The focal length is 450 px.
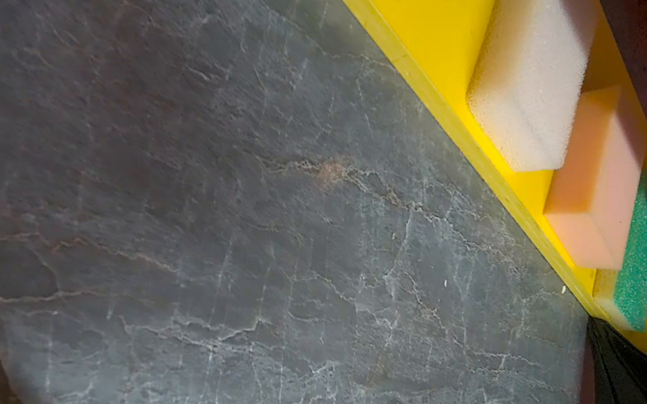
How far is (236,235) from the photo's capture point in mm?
177

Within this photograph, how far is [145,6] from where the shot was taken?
6.14 inches

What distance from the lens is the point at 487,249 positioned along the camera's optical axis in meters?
0.308

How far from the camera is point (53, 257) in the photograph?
131 mm

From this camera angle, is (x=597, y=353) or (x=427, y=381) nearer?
(x=427, y=381)

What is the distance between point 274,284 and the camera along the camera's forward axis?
0.620 feet

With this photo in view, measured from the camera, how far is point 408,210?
0.253 metres

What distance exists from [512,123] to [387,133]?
0.077 metres

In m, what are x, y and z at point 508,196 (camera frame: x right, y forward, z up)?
(0.118, 0.312, 0.001)

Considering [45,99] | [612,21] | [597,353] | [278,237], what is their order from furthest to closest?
[612,21] → [597,353] → [278,237] → [45,99]

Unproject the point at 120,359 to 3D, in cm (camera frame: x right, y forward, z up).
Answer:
(-6.8, 14.3, -5.0)

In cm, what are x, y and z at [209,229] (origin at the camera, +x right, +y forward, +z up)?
(-4.4, 16.9, -1.0)

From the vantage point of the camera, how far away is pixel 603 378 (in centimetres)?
39.3

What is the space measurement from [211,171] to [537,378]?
1.010ft

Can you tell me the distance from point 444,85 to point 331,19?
0.074 meters

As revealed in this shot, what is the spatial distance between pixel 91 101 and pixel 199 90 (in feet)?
0.131

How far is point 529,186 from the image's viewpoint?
0.322 m

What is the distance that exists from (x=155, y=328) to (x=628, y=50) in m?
0.542

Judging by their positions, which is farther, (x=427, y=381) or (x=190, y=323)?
(x=427, y=381)

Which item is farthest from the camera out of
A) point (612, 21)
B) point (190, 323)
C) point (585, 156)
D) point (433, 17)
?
point (612, 21)

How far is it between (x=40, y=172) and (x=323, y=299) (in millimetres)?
126

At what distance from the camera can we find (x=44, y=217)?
0.130m

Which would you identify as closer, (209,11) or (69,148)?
(69,148)
